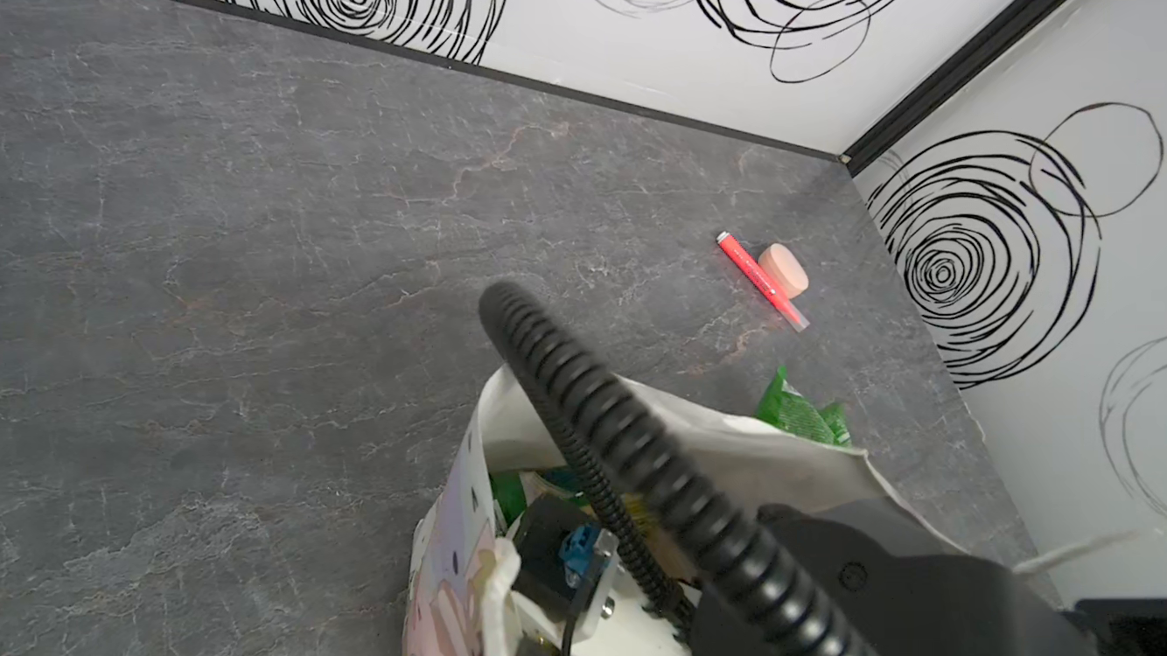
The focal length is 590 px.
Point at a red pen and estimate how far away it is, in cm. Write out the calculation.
Pixel: (751, 268)
Endpoints: (720, 233), (804, 328)
Size in the image = sqrt((804 - 720)**2 + (328 - 233)**2) = 127 px
Physical size ~ 13.5 cm
Distance from the camera = focal length * physical size / size in the image = 590 * 13.5 / 127 = 62.7 cm
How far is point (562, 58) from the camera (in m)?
0.687
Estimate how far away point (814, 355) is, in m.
0.645
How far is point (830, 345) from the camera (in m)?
0.666
